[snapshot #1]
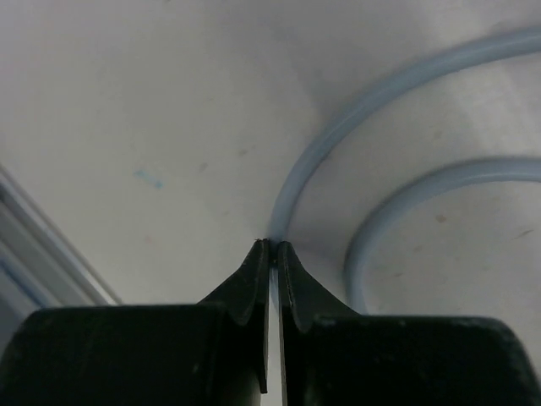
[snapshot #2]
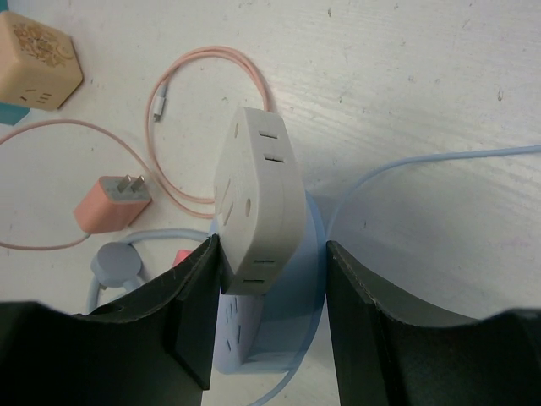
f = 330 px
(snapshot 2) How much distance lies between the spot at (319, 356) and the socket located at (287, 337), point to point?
3.5 inches

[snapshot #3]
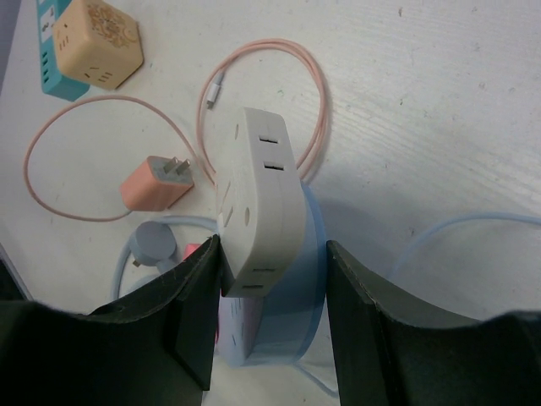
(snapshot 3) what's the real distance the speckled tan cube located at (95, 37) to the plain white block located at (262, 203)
11.0 inches

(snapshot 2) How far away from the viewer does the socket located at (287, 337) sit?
5.5 inches

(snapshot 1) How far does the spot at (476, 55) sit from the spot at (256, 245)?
3.9 inches

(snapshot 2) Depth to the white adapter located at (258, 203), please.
3.8 inches

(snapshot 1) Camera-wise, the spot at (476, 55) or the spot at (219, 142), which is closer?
The spot at (476, 55)

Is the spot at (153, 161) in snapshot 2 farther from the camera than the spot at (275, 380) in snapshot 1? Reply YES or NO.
YES

